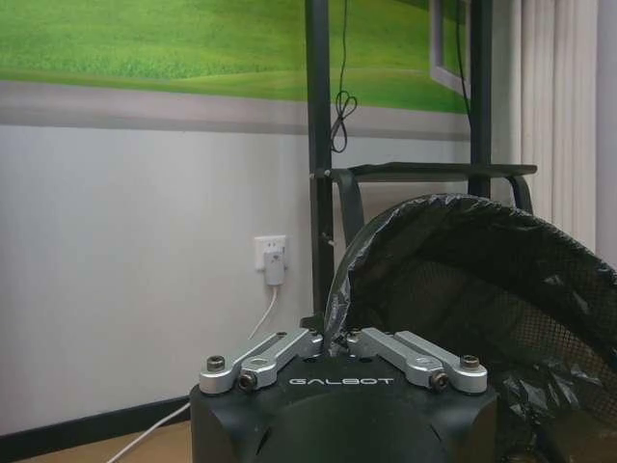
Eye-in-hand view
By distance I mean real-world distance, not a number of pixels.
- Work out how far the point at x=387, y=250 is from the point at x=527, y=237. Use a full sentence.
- The actual distance between the point at x=387, y=250 and the point at x=527, y=237 is close to 10.4 centimeters.
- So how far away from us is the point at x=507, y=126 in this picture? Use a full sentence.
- The point at x=507, y=126 appears at a camera distance of 111.3 centimeters.
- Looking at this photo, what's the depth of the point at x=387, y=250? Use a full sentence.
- The estimated depth of the point at x=387, y=250 from the camera is 24.4 centimeters.
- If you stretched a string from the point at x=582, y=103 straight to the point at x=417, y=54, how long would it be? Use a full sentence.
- The actual distance between the point at x=582, y=103 and the point at x=417, y=54 is close to 56.0 centimeters.
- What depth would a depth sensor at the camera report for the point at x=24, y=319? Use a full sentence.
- The depth of the point at x=24, y=319 is 78.2 centimeters.
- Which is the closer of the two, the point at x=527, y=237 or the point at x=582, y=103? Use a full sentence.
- Of the point at x=527, y=237 and the point at x=582, y=103, the one in front from the camera's view is the point at x=527, y=237.
